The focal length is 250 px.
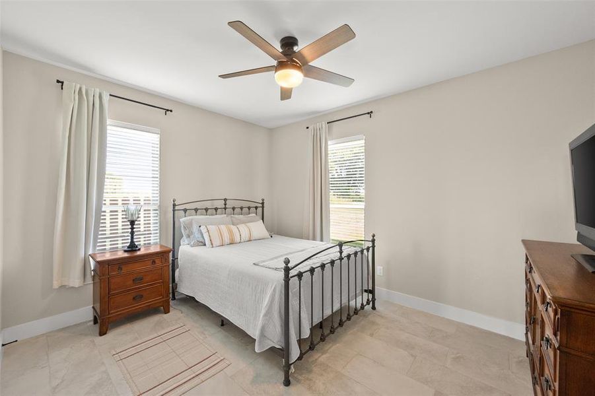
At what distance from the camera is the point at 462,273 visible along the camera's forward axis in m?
2.77

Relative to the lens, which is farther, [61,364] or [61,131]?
[61,131]

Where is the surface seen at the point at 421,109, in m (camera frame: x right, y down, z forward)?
(1.52, -1.08, 3.05)

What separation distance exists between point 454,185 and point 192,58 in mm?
3071

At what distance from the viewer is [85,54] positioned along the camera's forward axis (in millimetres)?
2369

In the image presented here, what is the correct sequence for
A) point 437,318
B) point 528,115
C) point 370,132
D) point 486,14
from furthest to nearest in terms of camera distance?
1. point 370,132
2. point 437,318
3. point 528,115
4. point 486,14

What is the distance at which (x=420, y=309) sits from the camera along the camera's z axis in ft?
9.96

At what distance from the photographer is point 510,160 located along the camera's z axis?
8.18 ft

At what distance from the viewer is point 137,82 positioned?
2945 mm

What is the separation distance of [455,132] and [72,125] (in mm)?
4117

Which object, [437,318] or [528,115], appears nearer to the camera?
[528,115]

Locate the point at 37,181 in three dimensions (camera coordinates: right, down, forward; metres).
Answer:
(-2.60, -0.16, 2.50)

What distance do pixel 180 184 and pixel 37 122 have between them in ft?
5.04

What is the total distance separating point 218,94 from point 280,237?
7.30 feet

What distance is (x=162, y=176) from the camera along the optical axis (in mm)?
3404

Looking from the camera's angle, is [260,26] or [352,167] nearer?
[260,26]

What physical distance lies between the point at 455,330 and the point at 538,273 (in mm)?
1685

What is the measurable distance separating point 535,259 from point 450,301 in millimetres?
1605

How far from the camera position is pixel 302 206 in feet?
14.3

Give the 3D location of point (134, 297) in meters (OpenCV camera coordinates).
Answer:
(-1.74, 1.07, 2.67)

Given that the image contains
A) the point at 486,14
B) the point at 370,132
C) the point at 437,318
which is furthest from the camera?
the point at 370,132

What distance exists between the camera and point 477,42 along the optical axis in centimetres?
217

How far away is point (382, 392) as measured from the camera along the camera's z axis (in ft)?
5.81
